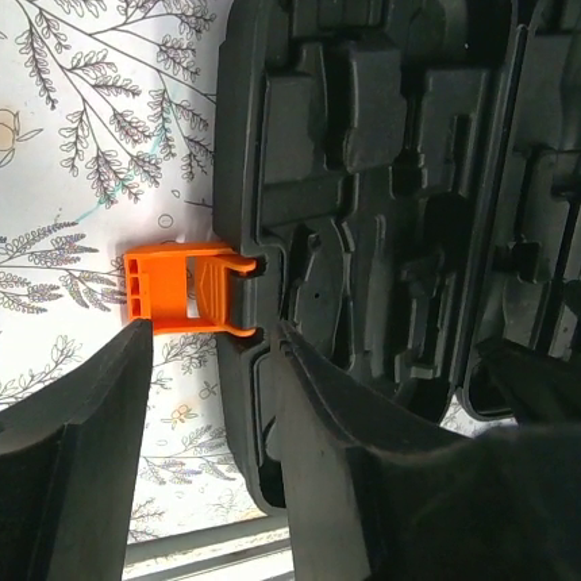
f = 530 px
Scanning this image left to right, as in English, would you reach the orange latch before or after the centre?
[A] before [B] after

A

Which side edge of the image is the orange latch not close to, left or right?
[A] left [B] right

B

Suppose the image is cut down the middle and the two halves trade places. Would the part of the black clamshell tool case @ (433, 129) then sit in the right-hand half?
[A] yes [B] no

B

